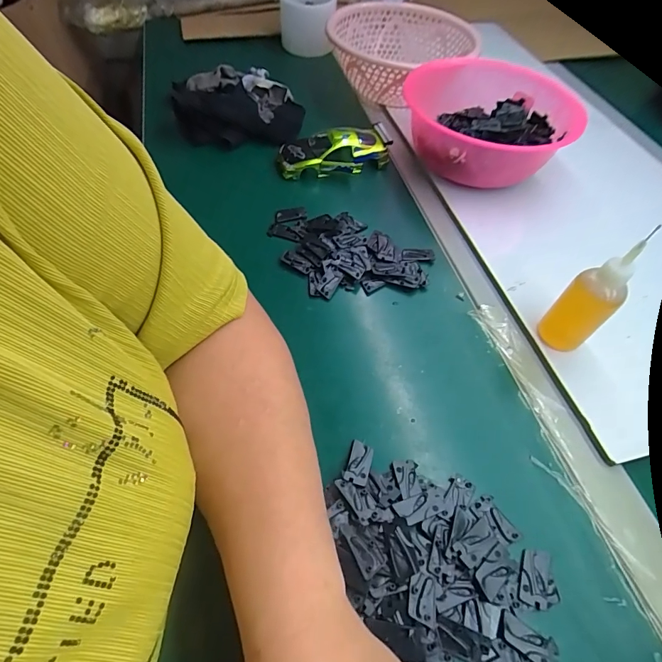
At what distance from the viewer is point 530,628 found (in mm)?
245

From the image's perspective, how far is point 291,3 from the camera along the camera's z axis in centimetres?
62.5

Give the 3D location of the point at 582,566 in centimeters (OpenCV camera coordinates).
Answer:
(16.3, 15.3, 26.5)

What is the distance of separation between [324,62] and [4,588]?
0.74 meters

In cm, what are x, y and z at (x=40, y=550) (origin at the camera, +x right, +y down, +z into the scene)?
(-10.1, 7.6, 14.2)

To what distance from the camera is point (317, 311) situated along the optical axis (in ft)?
1.25

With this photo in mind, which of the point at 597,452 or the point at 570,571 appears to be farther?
the point at 597,452

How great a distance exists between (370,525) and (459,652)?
0.08 m

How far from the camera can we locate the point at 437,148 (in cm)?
42.5

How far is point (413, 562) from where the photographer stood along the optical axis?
25.5cm

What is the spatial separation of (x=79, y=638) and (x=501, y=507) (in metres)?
0.25

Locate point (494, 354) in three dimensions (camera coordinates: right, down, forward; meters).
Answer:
(0.141, 0.020, 0.353)

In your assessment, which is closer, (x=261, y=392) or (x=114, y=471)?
(x=114, y=471)

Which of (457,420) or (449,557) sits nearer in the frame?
(449,557)

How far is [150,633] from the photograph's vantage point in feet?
0.56

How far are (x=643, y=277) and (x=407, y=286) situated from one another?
48.5 centimetres

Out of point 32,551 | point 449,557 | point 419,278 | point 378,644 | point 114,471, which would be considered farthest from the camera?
point 419,278

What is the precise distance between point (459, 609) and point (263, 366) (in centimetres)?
19.0

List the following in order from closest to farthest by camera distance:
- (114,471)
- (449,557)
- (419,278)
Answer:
(114,471) < (449,557) < (419,278)

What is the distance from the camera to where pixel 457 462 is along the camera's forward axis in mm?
300

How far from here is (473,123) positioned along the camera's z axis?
1.573ft

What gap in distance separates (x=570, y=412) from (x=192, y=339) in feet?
0.96

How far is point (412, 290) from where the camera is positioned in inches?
15.41
